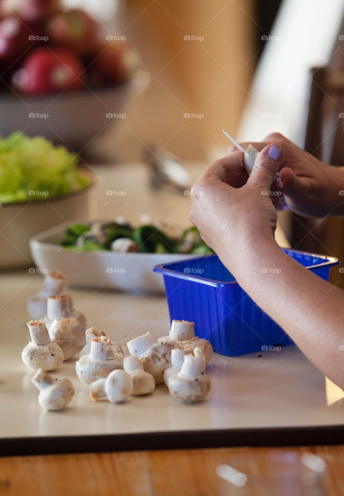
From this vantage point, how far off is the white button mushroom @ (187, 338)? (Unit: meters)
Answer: 0.797 meters.
